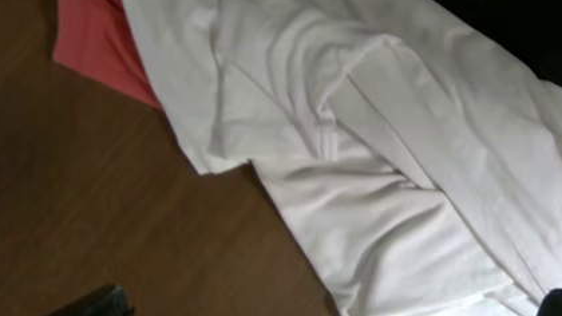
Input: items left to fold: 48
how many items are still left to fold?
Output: 48 items
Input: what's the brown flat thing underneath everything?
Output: a brown surface, maybe a tabletop
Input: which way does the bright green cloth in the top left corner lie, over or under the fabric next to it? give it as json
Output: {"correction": "the cloth in the top left corner is red, not green", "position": "it seems to lie under the white fabric"}
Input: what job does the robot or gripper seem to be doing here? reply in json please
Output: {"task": "handling laundry, probably folding or sorting clothes"}
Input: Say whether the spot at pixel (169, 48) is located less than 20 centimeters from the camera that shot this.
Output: no
